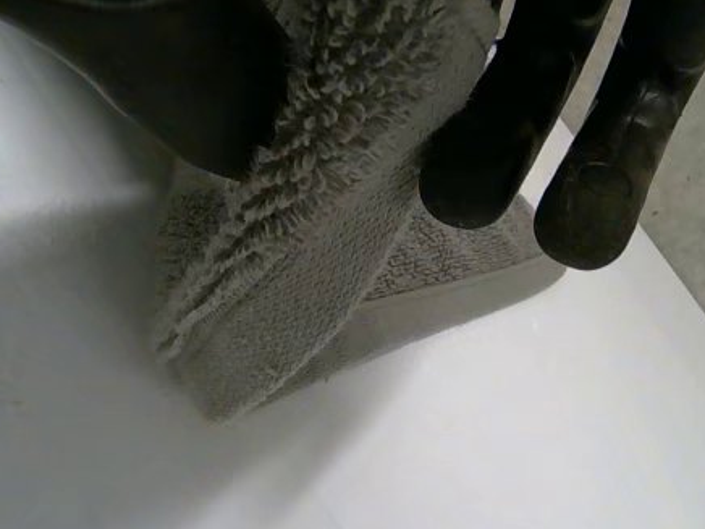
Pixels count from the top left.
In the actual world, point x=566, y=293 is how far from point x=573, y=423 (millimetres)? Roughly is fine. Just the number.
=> 106
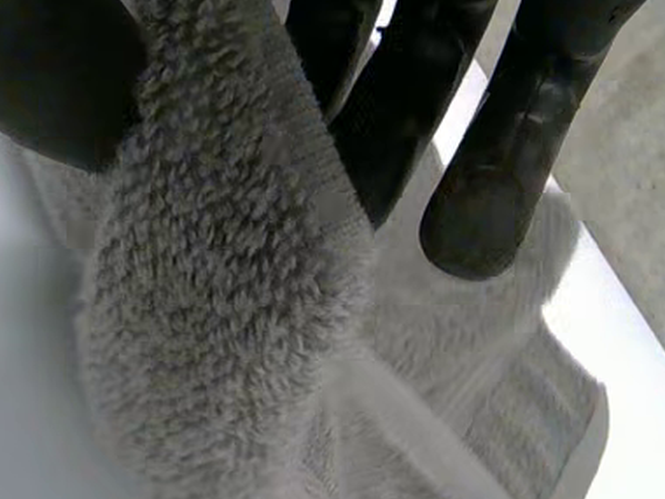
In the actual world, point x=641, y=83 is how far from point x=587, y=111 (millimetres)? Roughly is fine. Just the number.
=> 49
